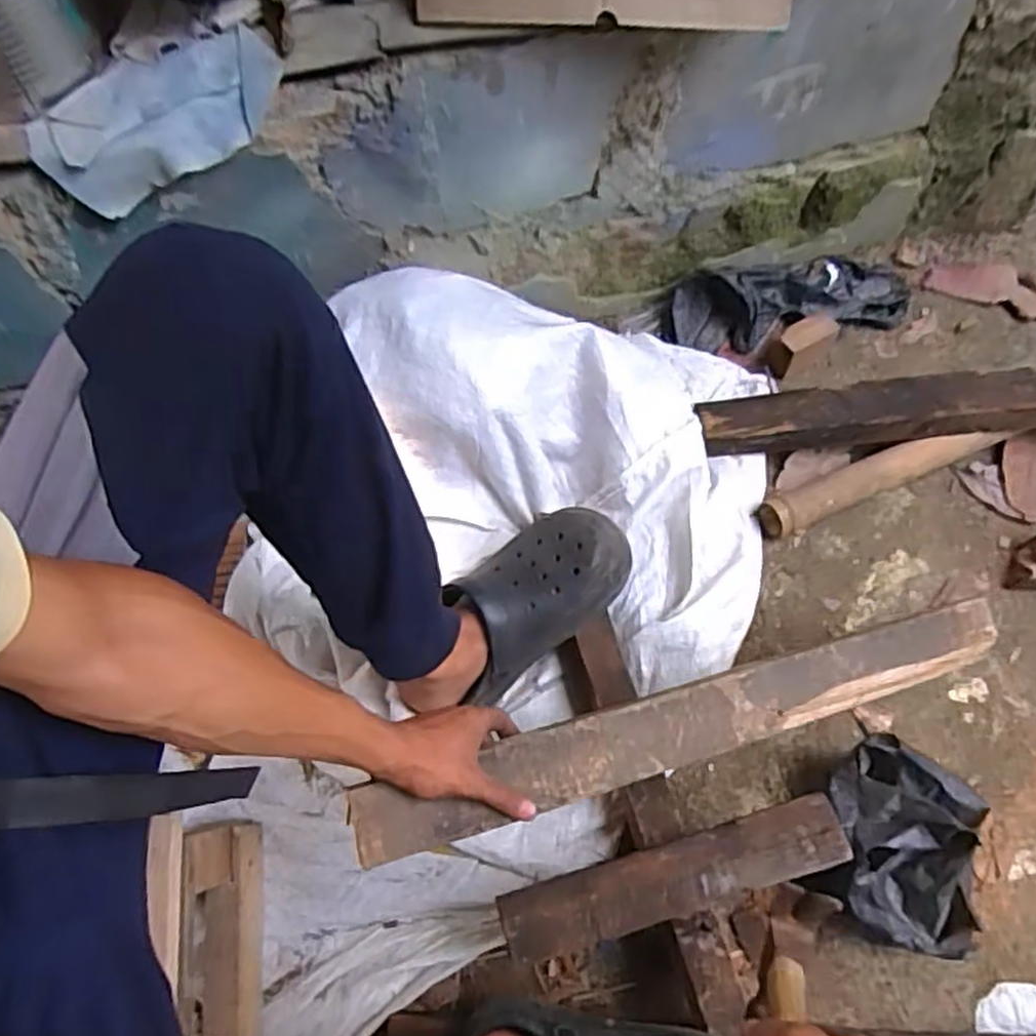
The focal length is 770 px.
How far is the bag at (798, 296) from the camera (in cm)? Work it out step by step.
Endpoints: (658, 320), (910, 293)
Actual span ≈ 32.3 cm
Span in pixels = √((910 - 658)² + (320 - 293)²) = 253 px
Distance = focal length · actual span / span in pixels = 770 · 32.3 / 253 = 98.3 cm
